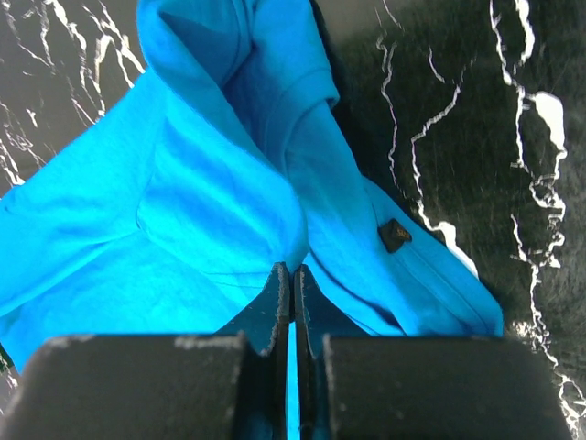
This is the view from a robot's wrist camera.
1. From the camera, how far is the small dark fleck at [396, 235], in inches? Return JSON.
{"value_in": 8}
